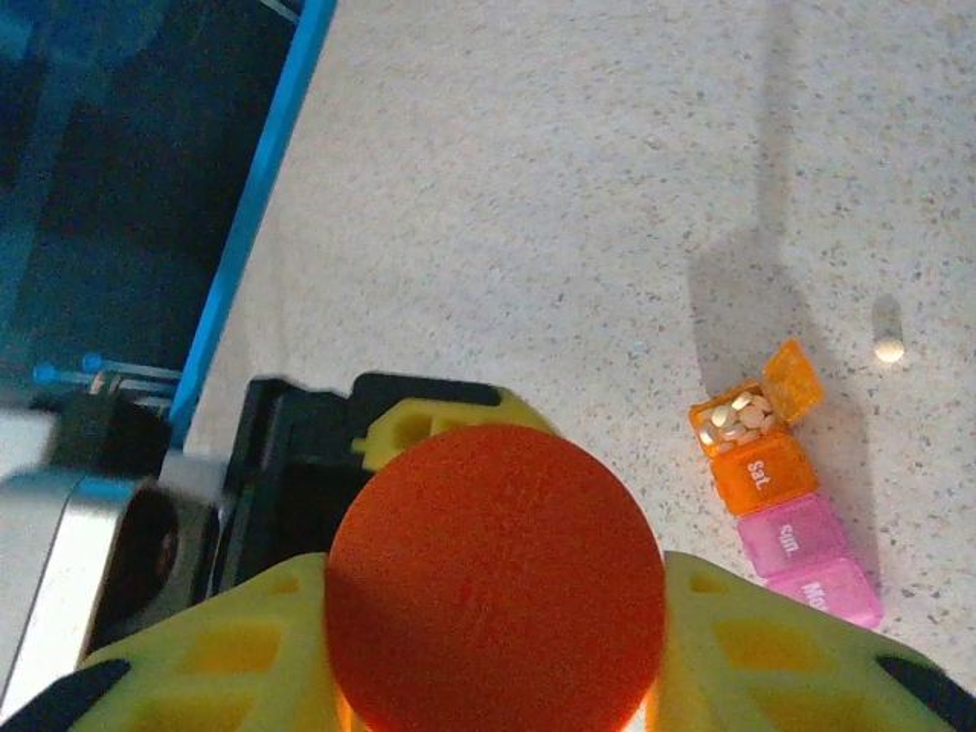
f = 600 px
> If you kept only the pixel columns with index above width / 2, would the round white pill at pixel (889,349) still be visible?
yes
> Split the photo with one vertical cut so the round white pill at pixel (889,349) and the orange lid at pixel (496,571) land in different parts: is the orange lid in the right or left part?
left
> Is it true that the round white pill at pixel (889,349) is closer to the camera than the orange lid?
no
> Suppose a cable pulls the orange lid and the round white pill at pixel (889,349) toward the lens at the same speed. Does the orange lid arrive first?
yes
